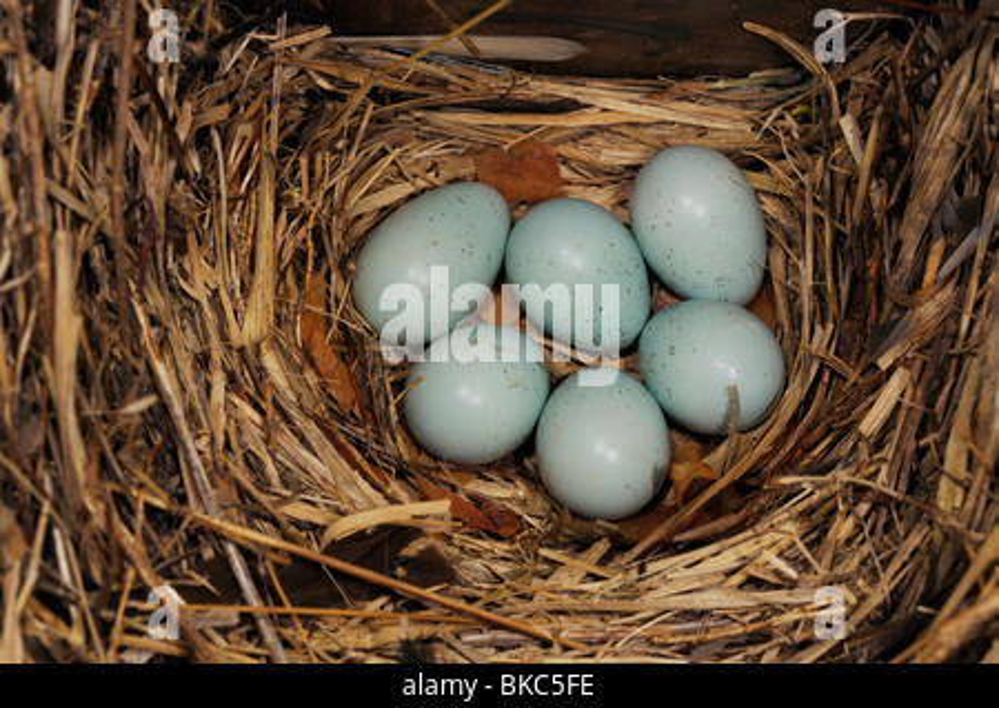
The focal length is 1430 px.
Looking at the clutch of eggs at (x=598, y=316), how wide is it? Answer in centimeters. Probably around 5.8 cm.
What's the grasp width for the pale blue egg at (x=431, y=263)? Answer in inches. It measures about 0.8 in.
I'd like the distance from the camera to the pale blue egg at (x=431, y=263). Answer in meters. Somewhere near 0.224 m.
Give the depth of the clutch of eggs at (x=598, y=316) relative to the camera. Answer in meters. Its depth is about 0.225 m.
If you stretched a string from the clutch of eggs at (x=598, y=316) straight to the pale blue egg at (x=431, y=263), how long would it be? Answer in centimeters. It comes to 2.7 cm.
